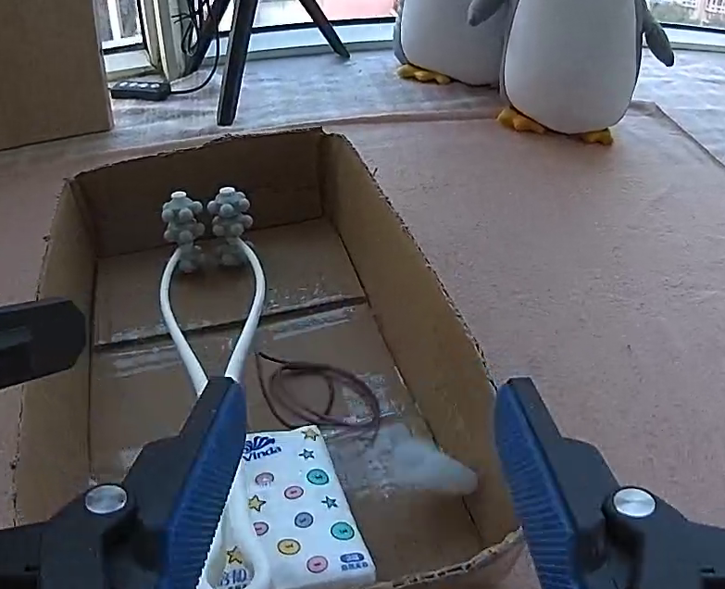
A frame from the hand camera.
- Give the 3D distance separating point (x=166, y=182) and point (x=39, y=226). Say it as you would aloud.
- thirteen centimetres
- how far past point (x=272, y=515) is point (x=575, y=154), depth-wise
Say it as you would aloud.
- twenty-six centimetres
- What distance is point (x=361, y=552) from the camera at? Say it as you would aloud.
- seventeen centimetres
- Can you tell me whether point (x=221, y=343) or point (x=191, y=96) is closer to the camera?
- point (x=221, y=343)
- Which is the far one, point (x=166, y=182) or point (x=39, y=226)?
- point (x=39, y=226)
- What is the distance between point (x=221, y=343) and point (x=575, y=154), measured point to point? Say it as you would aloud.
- thirty-two centimetres
